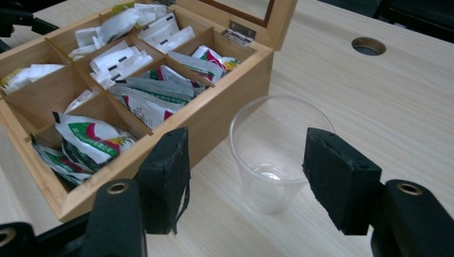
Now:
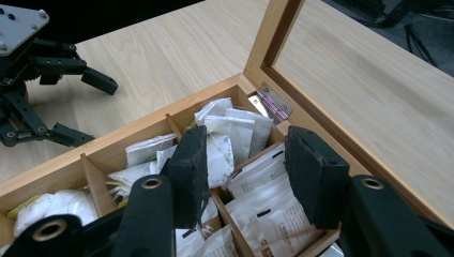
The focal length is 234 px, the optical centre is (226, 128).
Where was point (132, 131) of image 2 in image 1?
[77, 24]
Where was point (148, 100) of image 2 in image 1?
hidden
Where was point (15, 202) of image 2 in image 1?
[3, 72]
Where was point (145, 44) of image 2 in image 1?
[79, 10]
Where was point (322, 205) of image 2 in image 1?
on the gripper
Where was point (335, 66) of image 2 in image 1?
[223, 0]
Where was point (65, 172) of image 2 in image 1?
[35, 51]
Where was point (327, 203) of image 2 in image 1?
on the gripper
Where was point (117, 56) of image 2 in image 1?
[57, 20]
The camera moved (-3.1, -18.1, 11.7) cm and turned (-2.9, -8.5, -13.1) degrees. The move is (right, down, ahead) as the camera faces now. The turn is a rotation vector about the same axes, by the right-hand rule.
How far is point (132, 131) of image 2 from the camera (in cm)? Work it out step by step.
Same point in image 1: (77, 24)
Lens distortion: small
Without the rotation = (77, 24) rotated by (2.9, 8.5, 13.1) degrees = (145, -9)
Parallax in y = -9 - 131 = -140 px
Pixels from centre = -9 - 128 = -137 px
Depth = (focal length * move down - pixels from centre * move ahead) / parallax = (234 * (-18.1) - (-137) * 11.7) / (-140) = (-4235.4 - (-1602.9)) / (-140) = -2632.5 / (-140) = 18.8 cm
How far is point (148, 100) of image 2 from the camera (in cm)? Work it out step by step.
Same point in image 1: hidden, so can't triangulate
Estimated depth ≈ 30.1 cm
